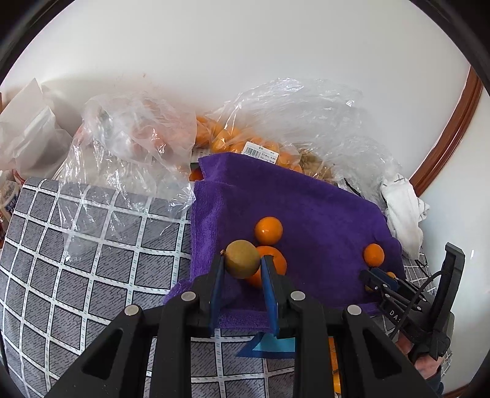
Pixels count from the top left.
Would you mind estimating how wide the brownish-green round fruit seen at column 242, row 257 is? (in centimeters)
=> Around 2.2 centimetres
Distance, the purple terry towel seen at column 329, row 224 to the grey grid-pattern cloth seen at column 96, row 289? (in centimeters)
=> Around 32.0 centimetres
Depth estimate for the purple terry towel seen at column 329, row 224, please. (in centimeters)
=> Around 27.9 centimetres
